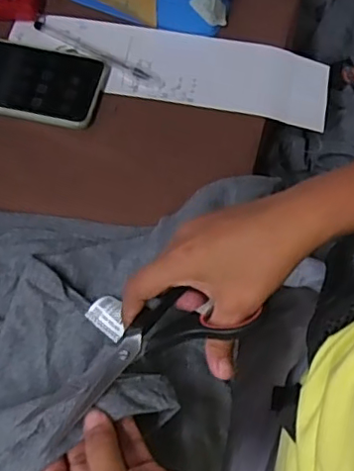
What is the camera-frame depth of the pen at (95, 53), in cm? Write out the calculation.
Edges: (34, 21), (156, 81)
True size parallel to the image plane ≈ 13.2 cm
Size in pixels = √((156 - 34)² + (81 - 21)²) = 136 px
Focal length ≈ 580 px
Distance = focal length · true size / size in pixels = 580 · 13.2 / 136 = 56.3 cm
